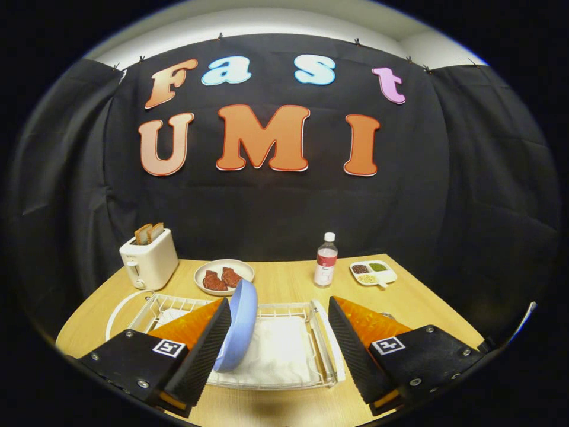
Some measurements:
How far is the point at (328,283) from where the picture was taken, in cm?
about 53 centimeters

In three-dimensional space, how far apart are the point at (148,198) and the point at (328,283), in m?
about 0.81 meters

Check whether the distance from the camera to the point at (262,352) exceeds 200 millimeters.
yep

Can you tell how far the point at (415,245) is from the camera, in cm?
about 80 centimeters

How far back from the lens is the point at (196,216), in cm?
about 74 centimeters

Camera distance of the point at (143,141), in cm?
about 63 centimeters

